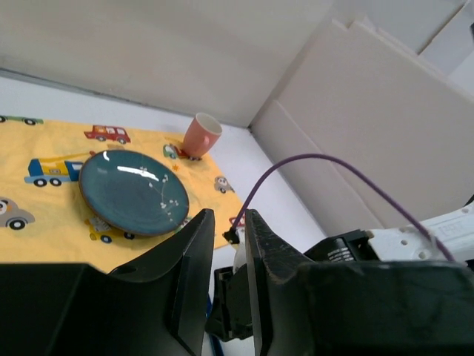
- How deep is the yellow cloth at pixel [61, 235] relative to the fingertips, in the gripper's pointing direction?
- roughly 13.1 cm
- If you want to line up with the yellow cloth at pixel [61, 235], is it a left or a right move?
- left
